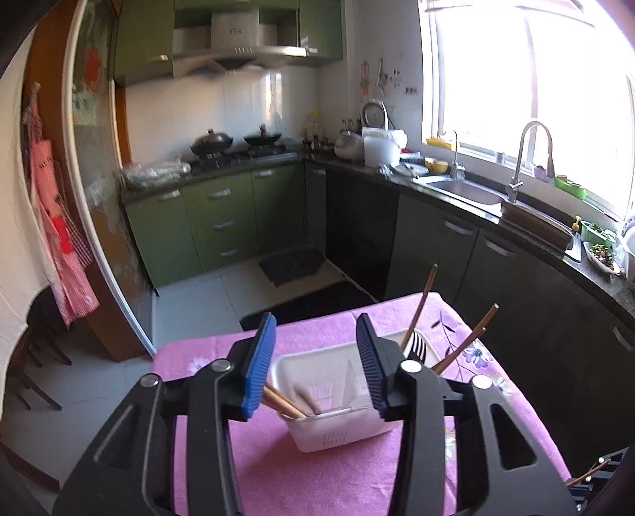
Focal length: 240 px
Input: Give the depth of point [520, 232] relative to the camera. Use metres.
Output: 0.585 m
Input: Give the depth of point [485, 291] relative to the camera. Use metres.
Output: 0.736 m
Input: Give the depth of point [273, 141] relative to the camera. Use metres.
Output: 1.674 m
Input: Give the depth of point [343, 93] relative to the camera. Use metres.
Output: 1.677 m
